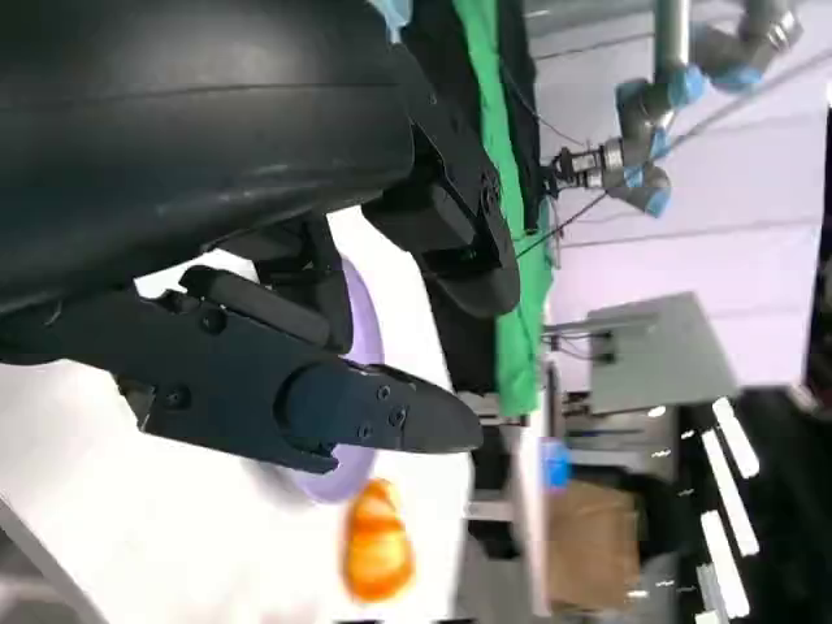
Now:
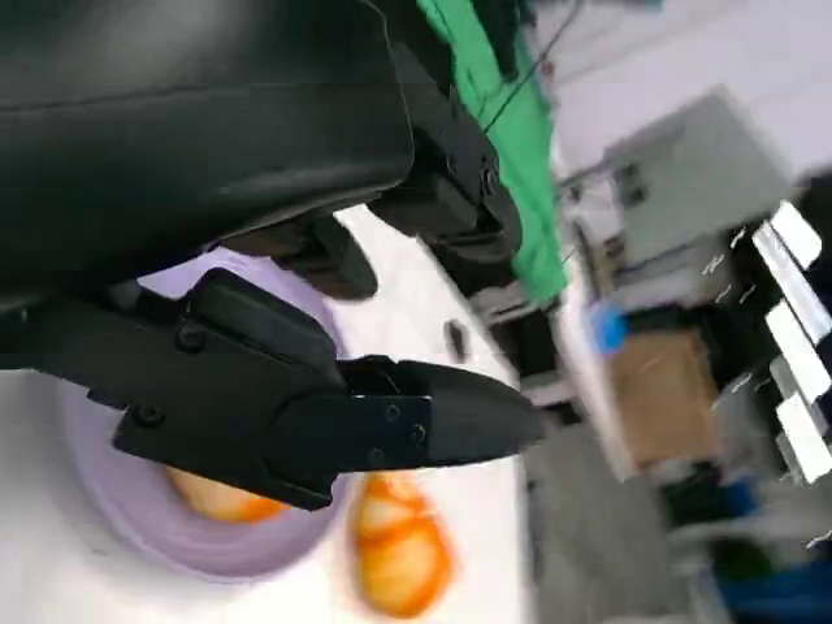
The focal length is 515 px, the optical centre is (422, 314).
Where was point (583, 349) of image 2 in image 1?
[532, 474]
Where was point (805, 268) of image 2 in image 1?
[744, 477]
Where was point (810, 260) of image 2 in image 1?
[750, 474]
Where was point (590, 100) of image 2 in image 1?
[587, 270]
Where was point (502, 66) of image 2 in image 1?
[527, 221]
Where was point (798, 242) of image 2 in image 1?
[740, 452]
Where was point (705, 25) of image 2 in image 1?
[692, 241]
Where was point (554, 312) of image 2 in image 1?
[518, 430]
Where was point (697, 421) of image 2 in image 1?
[616, 576]
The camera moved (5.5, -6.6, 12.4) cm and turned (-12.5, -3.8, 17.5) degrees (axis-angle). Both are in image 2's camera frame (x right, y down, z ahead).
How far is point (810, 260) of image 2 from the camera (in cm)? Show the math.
Same point in image 1: (750, 474)
Lens distortion: small
Corrected for the turn = (750, 474) rotated by (12.5, 3.8, -17.5) degrees = (809, 251)
Shift in y = 251 - 260 = -9 px, too small to triangulate
Depth ≈ 414.9 cm
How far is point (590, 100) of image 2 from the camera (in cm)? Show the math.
Same point in image 1: (587, 270)
Lens distortion: small
Corrected for the turn = (587, 270) rotated by (12.5, 3.8, -17.5) degrees = (595, 94)
Shift in y = 94 - 100 = -6 px, too small to triangulate
Depth ≈ 189.1 cm
